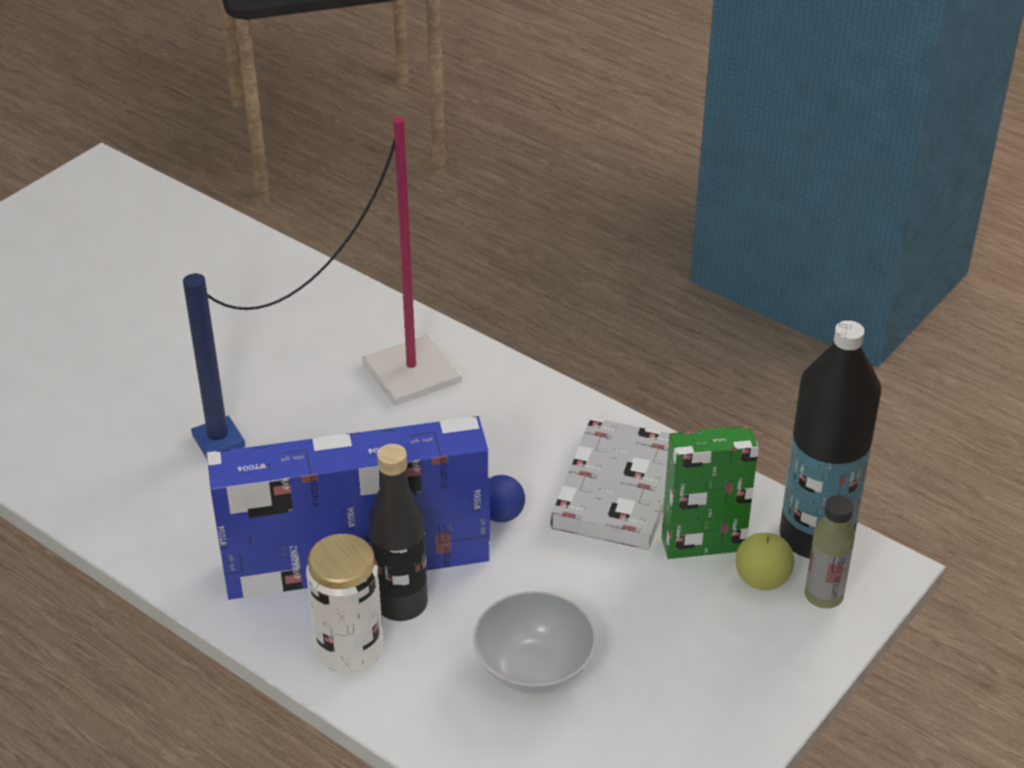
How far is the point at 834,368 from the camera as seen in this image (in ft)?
6.141

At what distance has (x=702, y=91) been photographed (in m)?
3.996

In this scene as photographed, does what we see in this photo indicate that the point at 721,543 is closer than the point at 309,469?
No

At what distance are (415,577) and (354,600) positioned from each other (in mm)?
115

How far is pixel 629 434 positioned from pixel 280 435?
1.432 feet

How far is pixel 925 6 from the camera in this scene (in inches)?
109.84

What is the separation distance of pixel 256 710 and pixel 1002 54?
1712 mm

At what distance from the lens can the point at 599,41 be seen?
4.163 metres

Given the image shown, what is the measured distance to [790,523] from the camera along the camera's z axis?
2023 millimetres

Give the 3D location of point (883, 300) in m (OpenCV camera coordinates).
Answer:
(0.673, -0.151, 3.173)

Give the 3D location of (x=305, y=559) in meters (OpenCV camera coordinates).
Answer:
(-0.232, 0.197, 1.969)

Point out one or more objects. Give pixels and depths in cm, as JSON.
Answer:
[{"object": "box", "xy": [708, 491], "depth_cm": 196.7}, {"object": "bottle", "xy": [830, 436], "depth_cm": 190.5}]

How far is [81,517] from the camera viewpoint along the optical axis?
208.6cm

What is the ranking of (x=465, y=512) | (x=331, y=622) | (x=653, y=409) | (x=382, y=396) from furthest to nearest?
1. (x=653, y=409)
2. (x=382, y=396)
3. (x=465, y=512)
4. (x=331, y=622)

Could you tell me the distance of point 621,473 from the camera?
2104mm

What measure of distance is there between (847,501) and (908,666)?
3.044 ft

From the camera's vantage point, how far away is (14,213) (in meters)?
2.549

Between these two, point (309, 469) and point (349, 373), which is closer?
point (309, 469)
